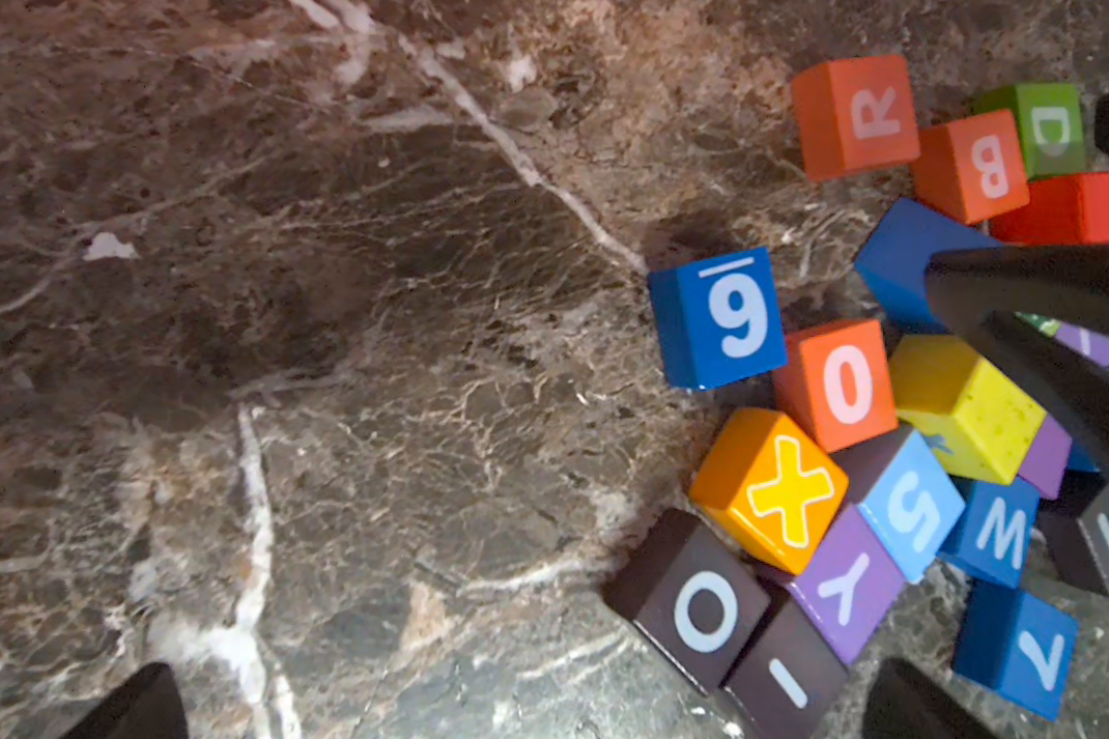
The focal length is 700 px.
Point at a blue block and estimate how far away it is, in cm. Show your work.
Location: (1018, 638)
Opposite edges: (961, 634), (1071, 664)
Apparent span = √((1071 − 961)² + (664 − 634)²) = 114 px
Real span ≈ 3.4 cm
Depth = focal length × real span / apparent span = 700 × 3.4 / 114 = 20.9 cm
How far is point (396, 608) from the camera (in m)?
0.160
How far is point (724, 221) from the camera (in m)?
0.198
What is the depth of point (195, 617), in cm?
14.6
